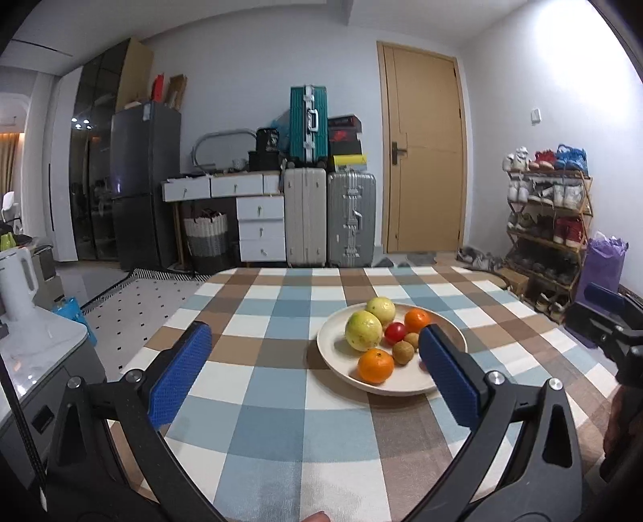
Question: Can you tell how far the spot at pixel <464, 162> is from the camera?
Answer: I'd estimate 230.5 centimetres.

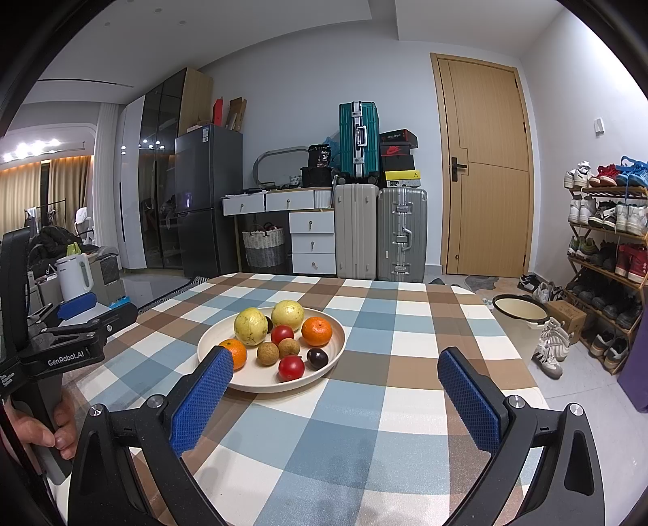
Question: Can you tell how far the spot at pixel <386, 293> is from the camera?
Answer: I'd estimate 53.8 centimetres.

